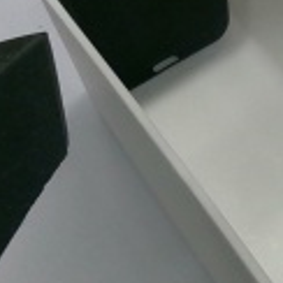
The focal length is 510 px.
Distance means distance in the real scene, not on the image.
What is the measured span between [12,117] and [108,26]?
152 mm

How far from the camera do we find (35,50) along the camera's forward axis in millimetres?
89

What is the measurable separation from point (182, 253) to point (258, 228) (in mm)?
34

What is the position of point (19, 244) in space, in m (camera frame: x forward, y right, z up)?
(0.237, -0.048, -0.043)

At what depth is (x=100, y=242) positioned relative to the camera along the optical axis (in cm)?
23.1

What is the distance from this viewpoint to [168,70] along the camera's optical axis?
0.265 meters

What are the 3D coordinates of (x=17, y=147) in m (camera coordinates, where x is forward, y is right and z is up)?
(0.085, -0.018, -0.001)

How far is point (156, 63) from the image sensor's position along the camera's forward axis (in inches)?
10.14

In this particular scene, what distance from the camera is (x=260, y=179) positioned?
0.750 ft

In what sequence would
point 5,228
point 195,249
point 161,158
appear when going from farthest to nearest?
1. point 195,249
2. point 161,158
3. point 5,228

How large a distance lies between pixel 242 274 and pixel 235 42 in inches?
6.22

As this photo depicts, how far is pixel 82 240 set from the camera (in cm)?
23.2

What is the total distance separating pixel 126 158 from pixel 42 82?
15.8cm

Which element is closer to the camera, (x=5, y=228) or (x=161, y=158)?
(x=5, y=228)

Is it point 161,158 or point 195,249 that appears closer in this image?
point 161,158

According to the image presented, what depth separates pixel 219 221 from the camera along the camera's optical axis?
0.130 m

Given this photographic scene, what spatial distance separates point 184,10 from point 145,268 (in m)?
0.118

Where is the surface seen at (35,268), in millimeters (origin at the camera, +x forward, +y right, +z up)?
(230, -41, -51)

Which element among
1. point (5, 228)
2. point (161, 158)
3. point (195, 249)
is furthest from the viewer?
point (195, 249)

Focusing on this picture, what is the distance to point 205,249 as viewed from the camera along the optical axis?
0.599ft

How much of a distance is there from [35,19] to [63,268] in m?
0.142

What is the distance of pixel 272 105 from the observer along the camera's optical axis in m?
0.245
